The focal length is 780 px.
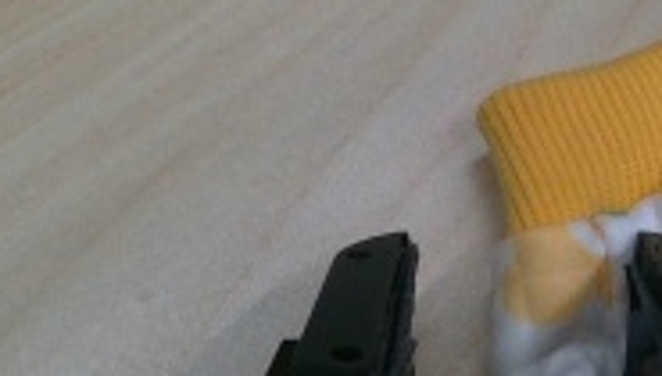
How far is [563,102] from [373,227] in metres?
0.036

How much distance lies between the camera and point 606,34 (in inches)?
5.20

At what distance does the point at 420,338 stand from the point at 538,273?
0.025m

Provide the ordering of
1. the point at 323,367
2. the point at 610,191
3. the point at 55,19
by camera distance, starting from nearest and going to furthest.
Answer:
1. the point at 323,367
2. the point at 610,191
3. the point at 55,19

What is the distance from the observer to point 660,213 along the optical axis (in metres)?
0.093

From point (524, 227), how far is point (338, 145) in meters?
0.040

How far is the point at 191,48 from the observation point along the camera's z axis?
13.6 centimetres

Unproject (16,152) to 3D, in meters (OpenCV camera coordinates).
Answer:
(-0.048, -0.005, 0.129)

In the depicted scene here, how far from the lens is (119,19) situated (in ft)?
0.457

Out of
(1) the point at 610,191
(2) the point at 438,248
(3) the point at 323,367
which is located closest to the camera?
(3) the point at 323,367

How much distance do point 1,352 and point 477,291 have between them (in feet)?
0.224

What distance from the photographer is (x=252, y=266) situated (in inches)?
4.66

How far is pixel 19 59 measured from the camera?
137mm

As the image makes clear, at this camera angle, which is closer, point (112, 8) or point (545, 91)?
point (545, 91)

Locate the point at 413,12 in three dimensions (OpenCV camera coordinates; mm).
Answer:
(15, -30, 137)

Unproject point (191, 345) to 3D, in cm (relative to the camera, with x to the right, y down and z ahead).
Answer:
(-1.9, 2.3, 11.4)

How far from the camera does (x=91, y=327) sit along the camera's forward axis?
0.381 feet

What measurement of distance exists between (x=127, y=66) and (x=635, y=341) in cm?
9.3

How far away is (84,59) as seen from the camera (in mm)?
136

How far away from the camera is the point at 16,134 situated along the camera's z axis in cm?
13.1

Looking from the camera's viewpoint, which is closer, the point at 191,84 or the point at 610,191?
the point at 610,191

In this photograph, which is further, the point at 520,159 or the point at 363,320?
the point at 520,159

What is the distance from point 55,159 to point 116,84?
16 mm
